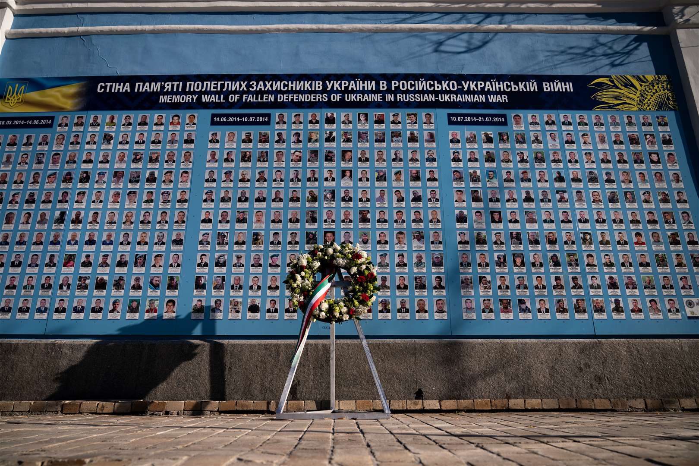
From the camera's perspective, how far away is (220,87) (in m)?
7.43

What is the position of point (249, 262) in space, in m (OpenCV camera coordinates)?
(-1.50, 0.44, 6.57)

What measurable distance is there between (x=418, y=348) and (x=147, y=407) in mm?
3675

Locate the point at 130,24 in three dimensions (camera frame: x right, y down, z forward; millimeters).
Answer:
(-3935, -3757, 7883)

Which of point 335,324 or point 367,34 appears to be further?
point 367,34

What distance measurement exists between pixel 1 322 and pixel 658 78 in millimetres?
11186

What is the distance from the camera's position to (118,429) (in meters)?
3.79

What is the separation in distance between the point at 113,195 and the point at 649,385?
27.4 feet

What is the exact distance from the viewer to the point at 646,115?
288 inches

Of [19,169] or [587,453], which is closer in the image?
[587,453]

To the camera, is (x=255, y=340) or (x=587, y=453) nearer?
(x=587, y=453)

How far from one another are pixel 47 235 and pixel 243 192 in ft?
10.0

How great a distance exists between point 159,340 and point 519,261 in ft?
17.7

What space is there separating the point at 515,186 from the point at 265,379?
4777mm

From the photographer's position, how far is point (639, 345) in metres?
6.16

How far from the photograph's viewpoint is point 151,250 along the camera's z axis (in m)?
6.62

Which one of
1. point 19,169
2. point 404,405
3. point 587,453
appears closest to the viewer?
point 587,453

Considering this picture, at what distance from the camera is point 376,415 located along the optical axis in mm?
4965

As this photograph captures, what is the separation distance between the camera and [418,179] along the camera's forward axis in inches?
274

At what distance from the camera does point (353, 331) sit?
247 inches

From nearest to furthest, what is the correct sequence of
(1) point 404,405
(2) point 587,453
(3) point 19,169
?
(2) point 587,453, (1) point 404,405, (3) point 19,169

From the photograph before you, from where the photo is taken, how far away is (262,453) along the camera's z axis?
2457 millimetres

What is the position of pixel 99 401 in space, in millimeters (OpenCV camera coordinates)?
(-3269, 2208, 5723)
